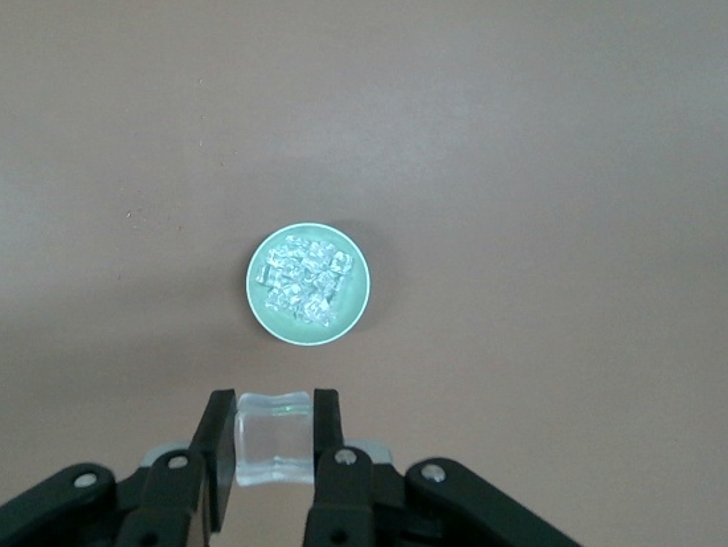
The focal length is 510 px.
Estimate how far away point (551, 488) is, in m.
0.627
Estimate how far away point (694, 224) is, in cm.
60.8
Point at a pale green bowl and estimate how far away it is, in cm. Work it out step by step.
Position in the image: (350, 302)
Edge pixels: (246, 284), (369, 284)
Size in the image = 369 − 246 = 123 px
Physical size ≈ 13.8 cm
Depth = focal length × physical size ÷ size in the image = 510 × 13.8 ÷ 123 = 57.2 cm
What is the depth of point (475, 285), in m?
0.612
